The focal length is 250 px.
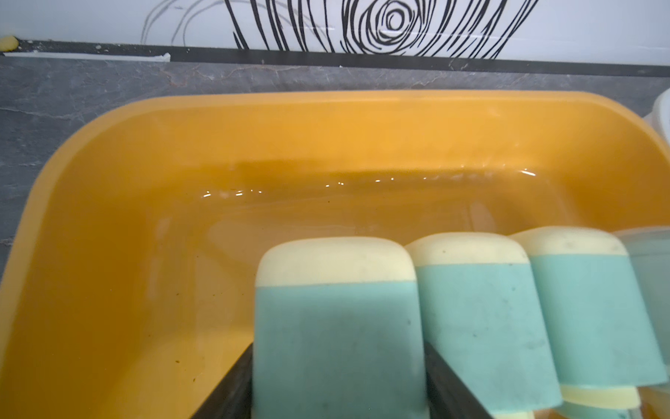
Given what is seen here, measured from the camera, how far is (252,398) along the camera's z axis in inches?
2.82

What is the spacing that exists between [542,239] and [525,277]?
0.022 m

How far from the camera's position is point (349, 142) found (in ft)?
0.548

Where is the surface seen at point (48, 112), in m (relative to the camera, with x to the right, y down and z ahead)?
(-0.220, -0.070, 0.195)

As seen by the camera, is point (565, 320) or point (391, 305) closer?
point (391, 305)

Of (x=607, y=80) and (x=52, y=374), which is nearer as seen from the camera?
(x=52, y=374)

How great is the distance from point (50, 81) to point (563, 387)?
1.229 feet

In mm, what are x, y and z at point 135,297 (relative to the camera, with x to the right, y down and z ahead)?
(-116, 48, 146)

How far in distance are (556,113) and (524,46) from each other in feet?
0.651

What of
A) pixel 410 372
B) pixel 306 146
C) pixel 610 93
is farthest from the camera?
pixel 610 93

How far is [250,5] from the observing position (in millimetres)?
235

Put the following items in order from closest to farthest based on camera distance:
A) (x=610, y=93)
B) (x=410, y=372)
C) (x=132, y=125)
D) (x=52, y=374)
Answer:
(x=410, y=372) → (x=52, y=374) → (x=132, y=125) → (x=610, y=93)

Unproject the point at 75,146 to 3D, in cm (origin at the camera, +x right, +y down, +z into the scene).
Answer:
(-11.7, -2.7, 11.4)

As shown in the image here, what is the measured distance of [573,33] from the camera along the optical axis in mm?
294

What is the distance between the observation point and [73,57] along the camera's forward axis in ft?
0.714

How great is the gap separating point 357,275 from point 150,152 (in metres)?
0.132

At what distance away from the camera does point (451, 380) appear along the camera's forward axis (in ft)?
0.234

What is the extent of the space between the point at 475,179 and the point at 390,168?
0.078 metres

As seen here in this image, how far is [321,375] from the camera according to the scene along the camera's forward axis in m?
0.070

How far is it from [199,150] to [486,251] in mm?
159

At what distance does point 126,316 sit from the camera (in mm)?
138

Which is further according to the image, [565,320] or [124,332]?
[124,332]

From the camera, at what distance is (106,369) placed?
12.2 cm
